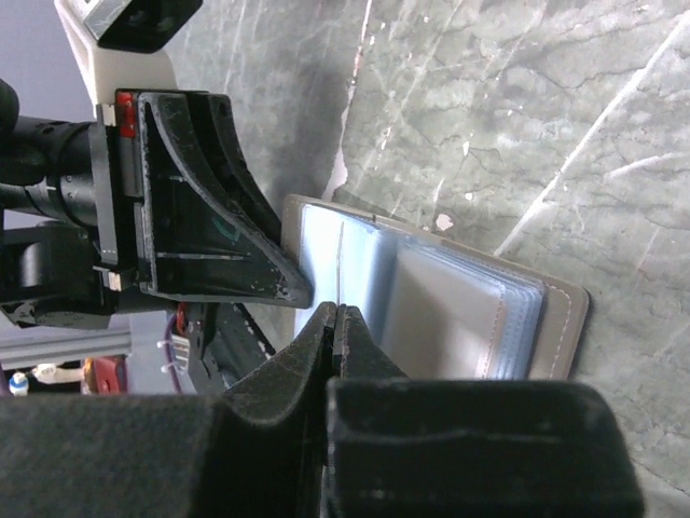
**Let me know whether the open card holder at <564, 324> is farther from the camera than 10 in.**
no

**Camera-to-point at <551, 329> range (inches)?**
5.5

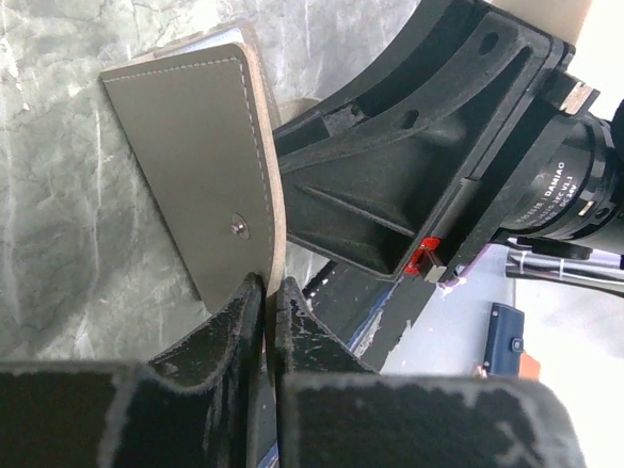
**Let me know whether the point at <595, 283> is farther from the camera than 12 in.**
yes

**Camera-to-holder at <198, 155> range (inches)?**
5.6

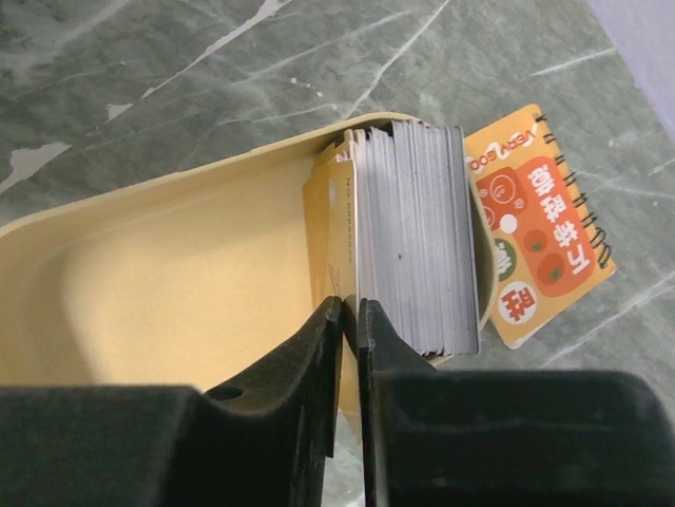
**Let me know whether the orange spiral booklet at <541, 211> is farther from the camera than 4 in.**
yes

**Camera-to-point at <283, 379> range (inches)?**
3.3

